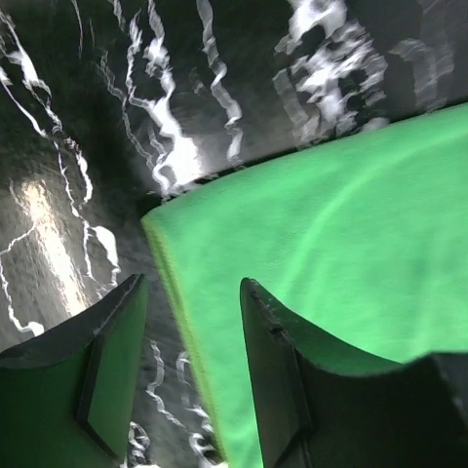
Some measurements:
(1) my fingertips and the green towel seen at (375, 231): how far apart (centimeters)? Tell me briefly.
Solution: roughly 17.6 cm
